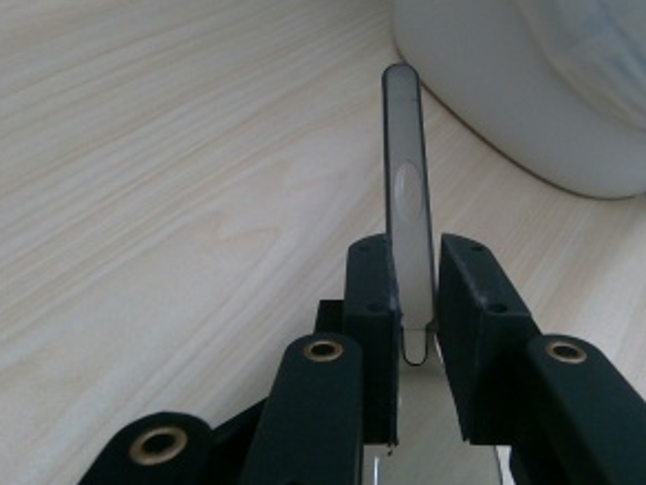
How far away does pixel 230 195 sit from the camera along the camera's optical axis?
196 millimetres

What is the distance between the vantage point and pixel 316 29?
0.899ft

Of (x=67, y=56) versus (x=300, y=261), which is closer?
(x=300, y=261)

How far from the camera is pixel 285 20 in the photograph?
276mm

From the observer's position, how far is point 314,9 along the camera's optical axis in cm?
28.7

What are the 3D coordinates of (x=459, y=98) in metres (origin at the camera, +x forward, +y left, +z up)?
(0.228, -0.067, 0.071)

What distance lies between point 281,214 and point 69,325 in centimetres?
8.0

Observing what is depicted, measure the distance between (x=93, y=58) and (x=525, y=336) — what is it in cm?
24.1

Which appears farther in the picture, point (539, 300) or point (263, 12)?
point (263, 12)

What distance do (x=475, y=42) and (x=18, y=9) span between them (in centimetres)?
22.9

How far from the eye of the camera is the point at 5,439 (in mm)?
139

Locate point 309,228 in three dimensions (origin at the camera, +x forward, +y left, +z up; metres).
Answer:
(0.189, 0.005, 0.006)

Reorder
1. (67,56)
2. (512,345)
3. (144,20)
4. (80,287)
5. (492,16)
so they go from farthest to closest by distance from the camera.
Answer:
(144,20), (67,56), (492,16), (80,287), (512,345)

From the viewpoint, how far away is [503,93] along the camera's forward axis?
20.4cm

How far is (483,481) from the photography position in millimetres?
132

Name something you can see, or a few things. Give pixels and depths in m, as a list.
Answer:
- thin grey strip (408, 186): 0.112 m

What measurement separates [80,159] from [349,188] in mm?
108

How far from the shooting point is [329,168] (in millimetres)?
210
